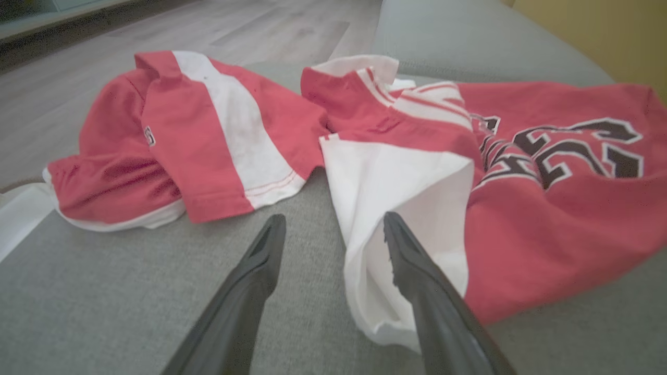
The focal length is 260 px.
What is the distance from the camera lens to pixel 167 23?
175.5 centimetres

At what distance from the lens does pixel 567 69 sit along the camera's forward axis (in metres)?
0.51

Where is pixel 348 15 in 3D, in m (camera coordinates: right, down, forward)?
(0.131, -1.605, 2.194)

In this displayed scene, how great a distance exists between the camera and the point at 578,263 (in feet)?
0.36

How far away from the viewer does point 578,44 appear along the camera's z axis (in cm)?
71.1

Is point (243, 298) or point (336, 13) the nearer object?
point (243, 298)

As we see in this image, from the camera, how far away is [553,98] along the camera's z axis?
20.9cm

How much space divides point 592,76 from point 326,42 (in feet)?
4.89

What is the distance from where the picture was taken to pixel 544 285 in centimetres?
11.2

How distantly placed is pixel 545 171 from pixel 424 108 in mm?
91

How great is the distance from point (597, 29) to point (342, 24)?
5.736ft

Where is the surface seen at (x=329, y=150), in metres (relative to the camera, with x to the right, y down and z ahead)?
(-0.003, -0.036, 0.189)

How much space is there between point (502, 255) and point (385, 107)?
14.9 cm

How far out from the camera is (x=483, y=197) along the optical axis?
0.15m

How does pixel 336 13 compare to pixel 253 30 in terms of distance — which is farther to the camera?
pixel 336 13

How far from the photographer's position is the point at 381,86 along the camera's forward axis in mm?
237

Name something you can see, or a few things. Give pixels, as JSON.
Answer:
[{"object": "white sleeve", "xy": [396, 183]}]

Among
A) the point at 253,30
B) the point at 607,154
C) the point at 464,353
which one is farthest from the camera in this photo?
the point at 253,30
